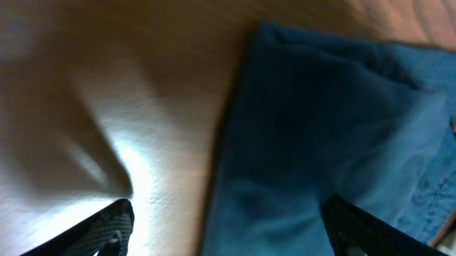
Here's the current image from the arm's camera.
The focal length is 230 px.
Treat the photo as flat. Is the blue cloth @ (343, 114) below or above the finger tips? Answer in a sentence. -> In the photo, the blue cloth @ (343, 114) is above the finger tips.
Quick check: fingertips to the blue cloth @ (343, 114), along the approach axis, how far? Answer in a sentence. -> The fingertips would draw even with the blue cloth after a forward move of 4.9 centimetres.
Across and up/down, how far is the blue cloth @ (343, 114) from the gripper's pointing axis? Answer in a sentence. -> The in-plane displacement from the gripper axis to the blue cloth @ (343, 114) amounts to 6.4 centimetres right and 2.2 centimetres up.
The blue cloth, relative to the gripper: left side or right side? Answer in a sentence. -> Compared with the jaws, the blue cloth is off to the right.
